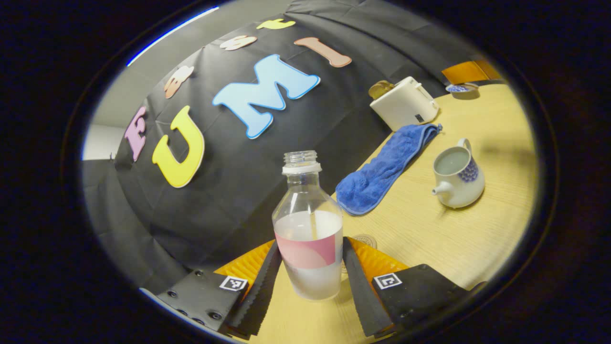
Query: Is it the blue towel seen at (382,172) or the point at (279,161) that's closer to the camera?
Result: The blue towel seen at (382,172) is in front.
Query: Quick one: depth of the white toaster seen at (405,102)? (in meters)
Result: That's 0.355 meters.
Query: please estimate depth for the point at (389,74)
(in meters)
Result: The depth is 0.492 meters.
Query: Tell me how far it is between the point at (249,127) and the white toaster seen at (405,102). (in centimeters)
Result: That's roughly 52.5 centimeters.
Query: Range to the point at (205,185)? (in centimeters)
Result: Estimated at 49.1 centimeters.
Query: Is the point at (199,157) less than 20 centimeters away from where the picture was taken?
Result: No
